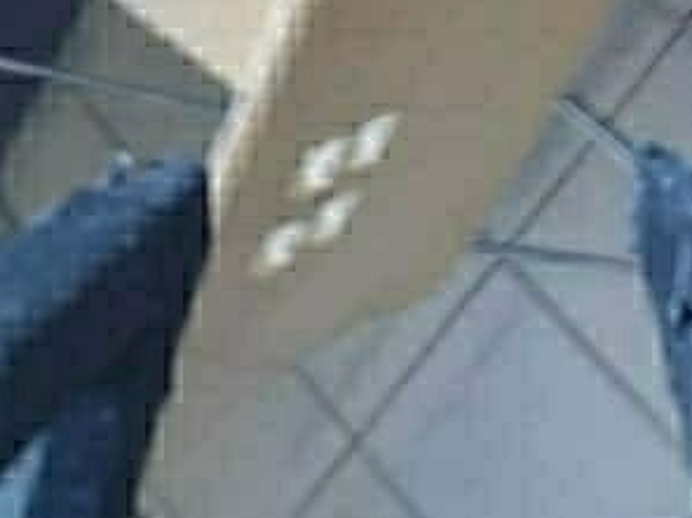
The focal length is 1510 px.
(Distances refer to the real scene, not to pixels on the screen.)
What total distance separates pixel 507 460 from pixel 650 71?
0.402 meters

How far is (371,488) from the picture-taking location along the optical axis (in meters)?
1.535

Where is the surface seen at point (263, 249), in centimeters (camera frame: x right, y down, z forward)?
(-2.9, -0.4, 55.5)

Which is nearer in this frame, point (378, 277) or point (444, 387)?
point (378, 277)

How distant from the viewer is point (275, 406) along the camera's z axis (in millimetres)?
1592

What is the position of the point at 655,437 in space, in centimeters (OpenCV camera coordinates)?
(27.1, 15.7, 132.7)

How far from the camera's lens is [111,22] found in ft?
5.325

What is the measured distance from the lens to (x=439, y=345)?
1443mm

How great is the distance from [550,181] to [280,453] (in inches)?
18.01

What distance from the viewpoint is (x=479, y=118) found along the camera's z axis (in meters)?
0.686

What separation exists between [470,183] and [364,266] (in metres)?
0.093

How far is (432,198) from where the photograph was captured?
0.703 metres

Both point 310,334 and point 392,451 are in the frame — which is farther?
point 392,451

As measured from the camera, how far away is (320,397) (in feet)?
5.090

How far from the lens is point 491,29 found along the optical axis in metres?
0.623

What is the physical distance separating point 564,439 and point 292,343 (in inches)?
29.78

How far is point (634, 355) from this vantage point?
4.337 ft

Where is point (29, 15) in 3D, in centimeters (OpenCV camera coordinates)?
(-35.3, -27.3, 169.9)

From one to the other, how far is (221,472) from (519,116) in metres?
0.990

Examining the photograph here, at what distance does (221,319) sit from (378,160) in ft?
0.299
